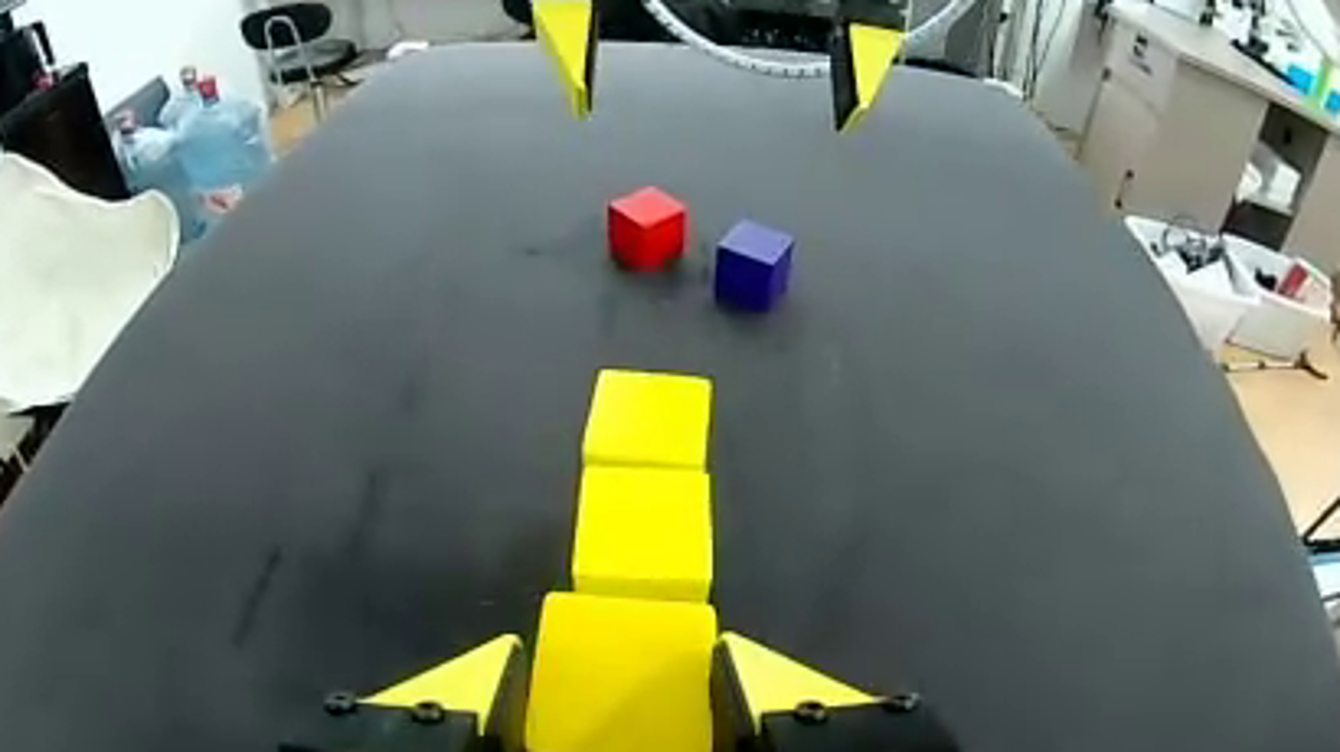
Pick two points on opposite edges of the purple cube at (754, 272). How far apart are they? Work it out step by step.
True size ≈ 4.4 cm
Edge pixels: (754, 223), (754, 308)
Apparent size = 308 - 223 = 85 px
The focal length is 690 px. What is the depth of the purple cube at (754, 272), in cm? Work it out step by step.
Depth = focal length * true size / apparent size = 690 * 4.4 / 85 = 35.7 cm
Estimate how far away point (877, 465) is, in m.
0.276
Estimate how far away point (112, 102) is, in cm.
170.7
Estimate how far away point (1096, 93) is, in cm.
161.3
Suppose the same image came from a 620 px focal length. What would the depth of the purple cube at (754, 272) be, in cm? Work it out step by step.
Depth = focal length * true size / apparent size = 620 * 4.4 / 85 = 32.1 cm
